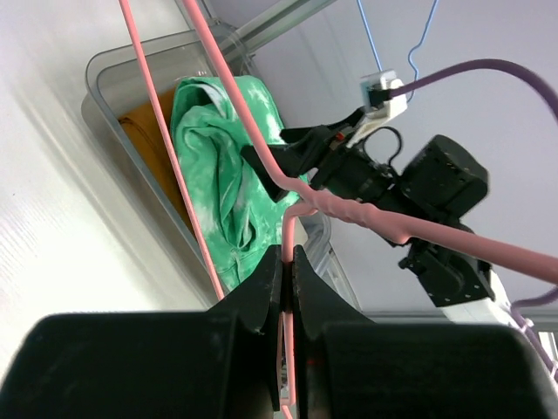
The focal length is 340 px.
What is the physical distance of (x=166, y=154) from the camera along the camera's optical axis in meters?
0.44

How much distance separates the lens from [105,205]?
42.5 cm

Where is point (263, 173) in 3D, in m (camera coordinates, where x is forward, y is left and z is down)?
(0.388, 0.022, -0.042)

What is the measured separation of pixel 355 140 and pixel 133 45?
0.28 meters

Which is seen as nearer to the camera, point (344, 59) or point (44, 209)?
point (44, 209)

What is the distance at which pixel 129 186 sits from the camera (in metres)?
0.45

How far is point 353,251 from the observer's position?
0.81m

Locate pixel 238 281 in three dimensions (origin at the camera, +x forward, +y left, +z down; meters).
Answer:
(0.489, 0.065, 0.102)

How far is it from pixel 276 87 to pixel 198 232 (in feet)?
1.12

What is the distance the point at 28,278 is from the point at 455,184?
42.8 centimetres

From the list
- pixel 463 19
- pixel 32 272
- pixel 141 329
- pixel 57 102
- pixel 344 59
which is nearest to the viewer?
pixel 141 329

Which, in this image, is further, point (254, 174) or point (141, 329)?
point (254, 174)

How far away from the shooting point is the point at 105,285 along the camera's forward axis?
1.334ft

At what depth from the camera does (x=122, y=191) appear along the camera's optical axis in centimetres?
44.4

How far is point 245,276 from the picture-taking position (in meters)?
0.50

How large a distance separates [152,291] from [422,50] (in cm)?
52.3

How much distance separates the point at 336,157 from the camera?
344 mm

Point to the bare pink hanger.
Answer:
[349, 212]
